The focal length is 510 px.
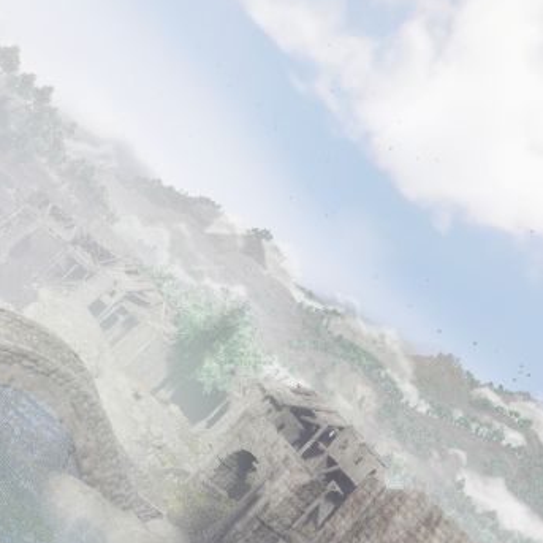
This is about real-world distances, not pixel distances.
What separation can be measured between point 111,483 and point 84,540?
10.1ft

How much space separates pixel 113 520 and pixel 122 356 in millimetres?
34717

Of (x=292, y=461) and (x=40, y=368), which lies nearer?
(x=40, y=368)

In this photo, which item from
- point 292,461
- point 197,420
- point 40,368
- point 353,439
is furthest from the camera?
point 197,420

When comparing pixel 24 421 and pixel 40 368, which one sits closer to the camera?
pixel 40 368

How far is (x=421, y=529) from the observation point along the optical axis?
24.8 meters

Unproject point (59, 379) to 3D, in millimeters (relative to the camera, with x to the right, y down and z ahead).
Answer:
(-9097, 4697, 23022)

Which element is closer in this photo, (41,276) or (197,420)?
(197,420)

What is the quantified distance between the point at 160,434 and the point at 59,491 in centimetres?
1568

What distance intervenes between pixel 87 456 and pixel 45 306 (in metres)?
33.2

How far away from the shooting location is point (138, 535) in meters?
24.7

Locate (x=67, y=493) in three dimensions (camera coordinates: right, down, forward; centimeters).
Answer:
(-904, 997, 2381)

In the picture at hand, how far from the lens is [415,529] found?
81.8 ft

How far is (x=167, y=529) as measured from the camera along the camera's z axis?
27.2 m

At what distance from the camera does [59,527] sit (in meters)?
22.7

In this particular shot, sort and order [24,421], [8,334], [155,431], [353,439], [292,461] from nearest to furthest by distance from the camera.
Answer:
[8,334] < [24,421] < [292,461] < [155,431] < [353,439]

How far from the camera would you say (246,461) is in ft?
115

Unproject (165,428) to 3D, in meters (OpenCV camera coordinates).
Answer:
(-8.24, 12.53, 41.48)

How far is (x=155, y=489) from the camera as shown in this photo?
3119 centimetres

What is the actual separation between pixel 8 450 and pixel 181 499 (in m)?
10.9

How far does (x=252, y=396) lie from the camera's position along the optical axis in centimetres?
4790

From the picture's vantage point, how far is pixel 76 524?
907 inches

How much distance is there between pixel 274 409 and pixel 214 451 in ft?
35.3
